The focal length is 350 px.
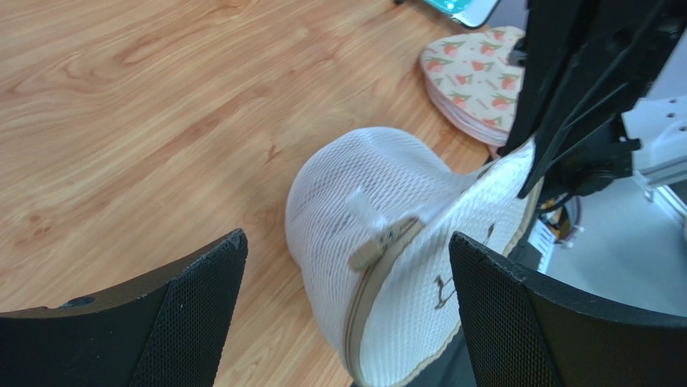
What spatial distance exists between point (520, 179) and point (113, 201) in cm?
29.7

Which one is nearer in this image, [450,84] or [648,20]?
[648,20]

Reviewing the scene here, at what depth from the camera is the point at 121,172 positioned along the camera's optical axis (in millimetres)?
291

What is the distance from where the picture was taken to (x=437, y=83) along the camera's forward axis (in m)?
0.473

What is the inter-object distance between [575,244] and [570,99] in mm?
442

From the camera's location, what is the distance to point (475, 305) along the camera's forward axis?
0.118m

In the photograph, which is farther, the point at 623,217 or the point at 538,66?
the point at 623,217

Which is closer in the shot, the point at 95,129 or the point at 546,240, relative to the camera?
the point at 95,129

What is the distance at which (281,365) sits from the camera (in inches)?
11.57

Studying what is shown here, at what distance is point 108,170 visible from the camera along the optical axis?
28.7cm

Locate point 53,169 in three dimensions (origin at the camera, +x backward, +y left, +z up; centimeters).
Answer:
(-27.1, 23.2, 2.1)

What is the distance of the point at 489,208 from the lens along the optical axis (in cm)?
16.2

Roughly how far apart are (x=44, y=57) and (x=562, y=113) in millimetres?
394

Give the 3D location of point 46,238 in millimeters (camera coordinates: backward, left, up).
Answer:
(-255, 223, -31)

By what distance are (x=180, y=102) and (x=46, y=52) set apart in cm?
11.0

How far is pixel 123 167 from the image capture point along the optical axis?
0.961 ft

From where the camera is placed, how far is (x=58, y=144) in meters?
0.278
